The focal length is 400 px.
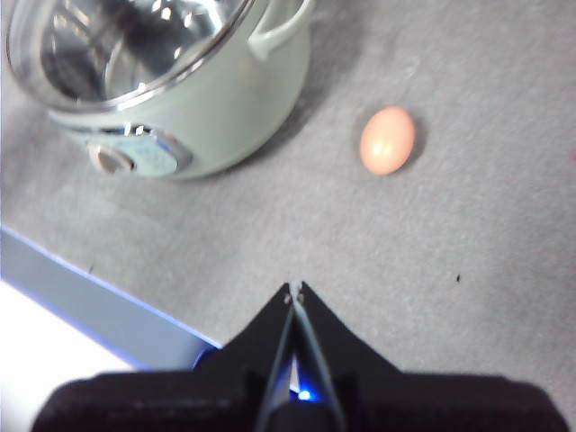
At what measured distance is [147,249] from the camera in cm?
40.7

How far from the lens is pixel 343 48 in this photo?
417 millimetres

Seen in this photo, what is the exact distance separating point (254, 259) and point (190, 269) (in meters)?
0.065

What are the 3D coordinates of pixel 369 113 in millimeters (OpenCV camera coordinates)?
(70, -96, 384)

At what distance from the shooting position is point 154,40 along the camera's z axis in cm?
43.2

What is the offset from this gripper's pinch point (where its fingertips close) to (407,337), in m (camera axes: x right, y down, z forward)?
(0.086, 0.069, 0.178)

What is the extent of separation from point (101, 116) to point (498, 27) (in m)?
0.350

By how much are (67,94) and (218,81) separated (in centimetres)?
14.0

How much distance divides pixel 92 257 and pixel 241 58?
0.871ft

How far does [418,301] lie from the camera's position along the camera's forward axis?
0.317 metres

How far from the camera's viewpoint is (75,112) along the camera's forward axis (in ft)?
0.988

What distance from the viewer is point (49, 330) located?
0.409 metres

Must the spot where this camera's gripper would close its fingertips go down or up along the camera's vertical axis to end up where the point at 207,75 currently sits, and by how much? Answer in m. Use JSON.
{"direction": "up", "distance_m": 0.125}

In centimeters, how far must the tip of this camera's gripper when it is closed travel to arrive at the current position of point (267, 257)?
23.5

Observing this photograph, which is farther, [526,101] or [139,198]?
[139,198]

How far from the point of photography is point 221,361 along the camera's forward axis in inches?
3.22

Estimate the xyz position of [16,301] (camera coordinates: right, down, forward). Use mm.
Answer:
(-298, 92, 435)

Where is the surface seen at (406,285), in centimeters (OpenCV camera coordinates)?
(8.9, 5.7, 32.4)

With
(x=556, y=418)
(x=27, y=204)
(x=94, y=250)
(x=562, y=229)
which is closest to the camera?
(x=556, y=418)

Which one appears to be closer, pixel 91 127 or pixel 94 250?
pixel 91 127

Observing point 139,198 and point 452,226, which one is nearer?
point 452,226

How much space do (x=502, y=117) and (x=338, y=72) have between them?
0.159m

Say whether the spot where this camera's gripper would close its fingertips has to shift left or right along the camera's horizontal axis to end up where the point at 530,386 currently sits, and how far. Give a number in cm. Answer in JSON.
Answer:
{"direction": "right", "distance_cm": 3.3}

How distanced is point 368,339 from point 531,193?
17.1cm

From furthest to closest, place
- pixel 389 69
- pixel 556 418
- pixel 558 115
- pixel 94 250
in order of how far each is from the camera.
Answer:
pixel 94 250 → pixel 389 69 → pixel 558 115 → pixel 556 418

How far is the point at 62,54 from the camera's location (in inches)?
14.79

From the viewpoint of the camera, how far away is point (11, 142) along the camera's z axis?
20.43 inches
